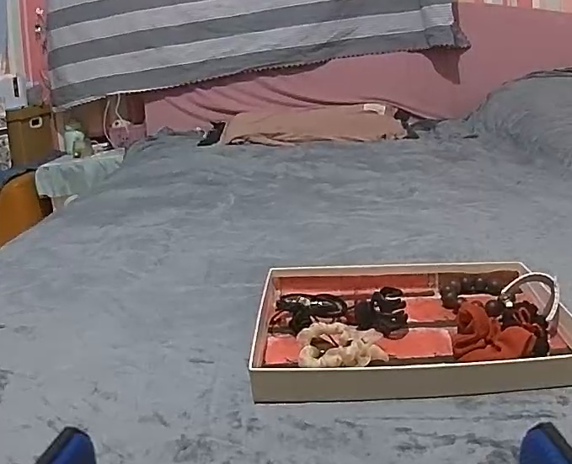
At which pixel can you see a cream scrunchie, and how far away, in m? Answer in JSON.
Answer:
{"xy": [339, 347], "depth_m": 0.499}

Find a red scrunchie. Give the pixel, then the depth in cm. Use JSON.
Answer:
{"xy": [481, 332], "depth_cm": 45.4}

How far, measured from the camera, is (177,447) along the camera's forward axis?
0.39 meters

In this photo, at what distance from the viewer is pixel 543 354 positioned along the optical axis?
0.45 meters

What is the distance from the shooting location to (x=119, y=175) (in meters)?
1.46

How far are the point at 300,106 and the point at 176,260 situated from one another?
1.43 meters

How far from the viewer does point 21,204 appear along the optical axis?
1948mm

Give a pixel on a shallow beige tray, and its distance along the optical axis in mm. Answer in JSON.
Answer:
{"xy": [422, 385], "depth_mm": 423}

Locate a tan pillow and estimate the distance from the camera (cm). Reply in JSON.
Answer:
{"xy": [312, 125], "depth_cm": 189.2}

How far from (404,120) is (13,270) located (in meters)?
1.67

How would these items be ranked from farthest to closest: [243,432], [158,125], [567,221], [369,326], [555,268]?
[158,125] → [567,221] → [555,268] → [369,326] → [243,432]

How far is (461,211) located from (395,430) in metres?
0.65

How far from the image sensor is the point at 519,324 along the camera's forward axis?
47.2 cm

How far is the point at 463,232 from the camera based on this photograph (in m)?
0.85

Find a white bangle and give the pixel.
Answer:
(544, 292)

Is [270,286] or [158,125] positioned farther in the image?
[158,125]

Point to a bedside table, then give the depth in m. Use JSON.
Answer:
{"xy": [9, 204], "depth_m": 1.926}

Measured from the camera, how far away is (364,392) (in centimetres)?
42.8

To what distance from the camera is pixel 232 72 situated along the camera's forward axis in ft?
6.73

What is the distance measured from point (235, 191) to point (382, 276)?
60.2 centimetres

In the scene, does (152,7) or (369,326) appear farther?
(152,7)

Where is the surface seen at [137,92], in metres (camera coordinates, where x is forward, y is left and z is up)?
(2.081, 0.624, 0.596)

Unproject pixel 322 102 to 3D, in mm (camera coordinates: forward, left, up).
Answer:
(2078, -145, 531)
